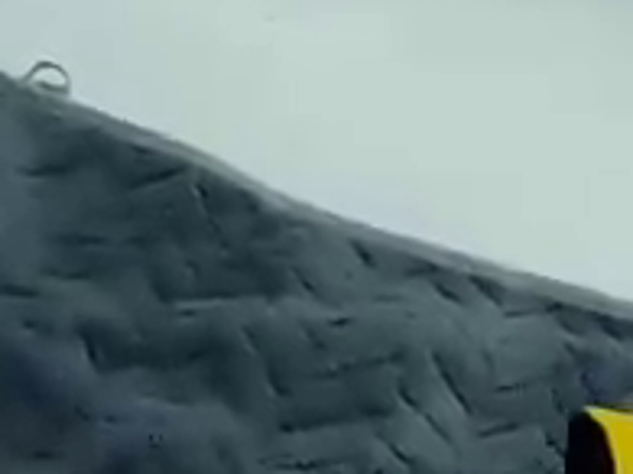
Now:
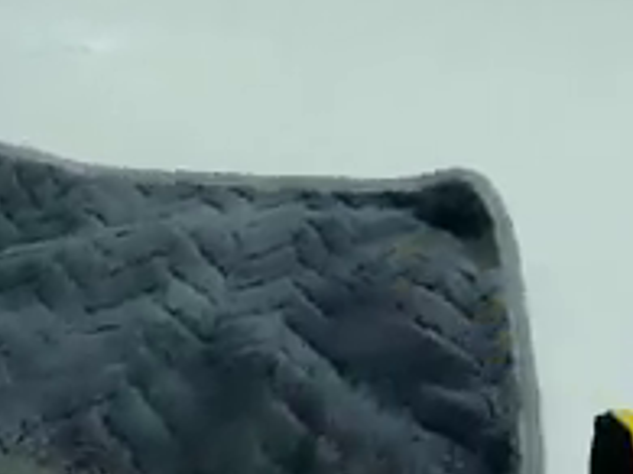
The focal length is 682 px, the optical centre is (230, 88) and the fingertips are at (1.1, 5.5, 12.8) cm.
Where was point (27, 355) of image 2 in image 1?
out of view
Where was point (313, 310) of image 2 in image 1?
out of view
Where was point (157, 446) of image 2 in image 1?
out of view
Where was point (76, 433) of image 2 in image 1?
out of view
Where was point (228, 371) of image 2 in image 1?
out of view
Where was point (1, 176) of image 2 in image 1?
[179, 189]
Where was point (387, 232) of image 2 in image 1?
out of view
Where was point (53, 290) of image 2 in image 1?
[241, 385]
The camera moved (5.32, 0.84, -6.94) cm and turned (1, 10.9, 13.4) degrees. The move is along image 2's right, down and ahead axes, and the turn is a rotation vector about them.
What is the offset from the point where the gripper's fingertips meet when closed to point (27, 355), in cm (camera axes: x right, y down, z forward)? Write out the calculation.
Match in image 1: out of view, so can't triangulate
Estimated depth ≈ 20.0 cm
Right of the camera ≈ -6.5 cm
Down from the camera ≈ 8.6 cm
Offset = (right, down, depth) - fingertips = (-6.5, 8.6, 20.0) - (1.1, 5.5, 12.8) = (-7.6, 3.1, 7.2) cm
Between the fingers? no
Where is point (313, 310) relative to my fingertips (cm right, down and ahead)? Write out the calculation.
Match in image 1: out of view, so can't triangulate
Estimated depth ≈ 22.2 cm
Right of the camera ≈ 2.8 cm
Down from the camera ≈ 7.5 cm
Offset = (right, down, depth) - fingertips = (2.8, 7.5, 22.2) - (1.1, 5.5, 12.8) = (1.7, 2.0, 9.4) cm
Between the fingers? no
